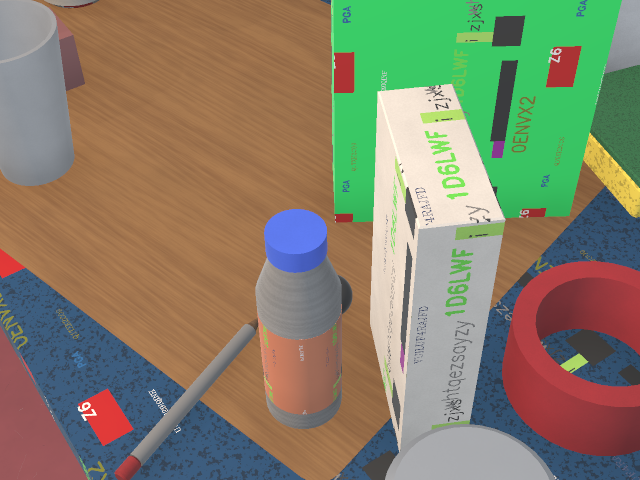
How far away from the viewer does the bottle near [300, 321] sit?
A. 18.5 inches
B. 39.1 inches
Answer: A
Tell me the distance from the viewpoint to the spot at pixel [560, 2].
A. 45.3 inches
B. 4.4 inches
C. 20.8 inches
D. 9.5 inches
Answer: C
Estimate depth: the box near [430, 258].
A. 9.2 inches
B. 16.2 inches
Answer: B
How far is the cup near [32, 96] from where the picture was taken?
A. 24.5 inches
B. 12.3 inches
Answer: A
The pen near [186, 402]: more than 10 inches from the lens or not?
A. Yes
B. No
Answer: A
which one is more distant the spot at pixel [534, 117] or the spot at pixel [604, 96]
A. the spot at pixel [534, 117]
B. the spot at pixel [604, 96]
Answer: B
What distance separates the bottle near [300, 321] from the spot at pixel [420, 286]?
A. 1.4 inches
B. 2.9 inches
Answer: B
